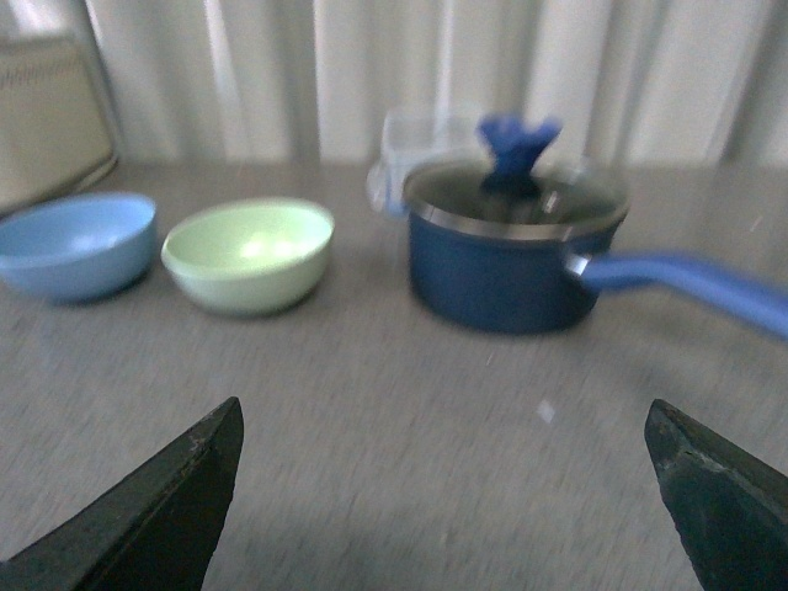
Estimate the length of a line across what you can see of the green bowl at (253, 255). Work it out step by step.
Real size ≈ 12.5 cm
Edge pixels: (161, 255), (328, 255)
Size in the image = 328 - 161 = 167 px
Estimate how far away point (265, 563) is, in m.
0.22
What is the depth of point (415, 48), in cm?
67.1
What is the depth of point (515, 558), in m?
0.22
